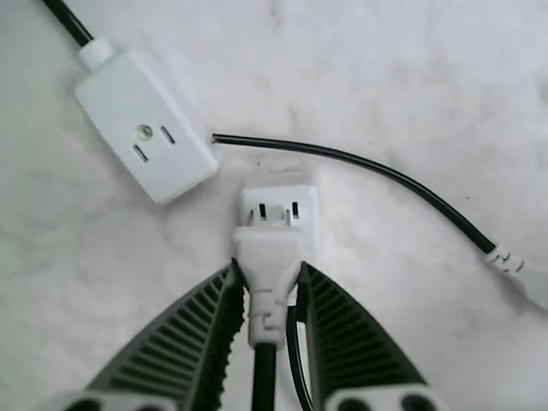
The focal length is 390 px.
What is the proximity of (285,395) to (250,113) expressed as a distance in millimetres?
146

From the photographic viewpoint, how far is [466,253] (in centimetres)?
16.6

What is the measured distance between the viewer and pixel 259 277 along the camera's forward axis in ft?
0.391

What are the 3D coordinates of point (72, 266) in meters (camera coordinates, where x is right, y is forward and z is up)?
(-0.086, 0.173, -0.029)

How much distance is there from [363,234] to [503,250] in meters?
0.061

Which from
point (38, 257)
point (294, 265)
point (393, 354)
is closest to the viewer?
point (393, 354)

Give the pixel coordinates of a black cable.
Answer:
[362, 163]

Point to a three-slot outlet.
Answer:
(145,129)

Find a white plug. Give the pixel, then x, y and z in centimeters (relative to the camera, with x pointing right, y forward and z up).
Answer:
(266, 248), at (0.0, 12.3, -1.5)

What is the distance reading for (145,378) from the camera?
82mm

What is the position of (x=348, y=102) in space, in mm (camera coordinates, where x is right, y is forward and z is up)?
(30, 144, 37)

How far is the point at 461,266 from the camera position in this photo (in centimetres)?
16.9

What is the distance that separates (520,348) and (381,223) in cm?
10.2

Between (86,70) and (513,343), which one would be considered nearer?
(86,70)

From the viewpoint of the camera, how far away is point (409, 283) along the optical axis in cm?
17.2

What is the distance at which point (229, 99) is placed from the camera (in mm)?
144

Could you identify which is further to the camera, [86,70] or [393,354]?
[86,70]

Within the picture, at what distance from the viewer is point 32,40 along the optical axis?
0.442 ft

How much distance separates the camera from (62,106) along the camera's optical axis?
0.470 ft

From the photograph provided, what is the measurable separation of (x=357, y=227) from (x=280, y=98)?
6.1cm

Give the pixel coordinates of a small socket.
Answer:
(279,193)
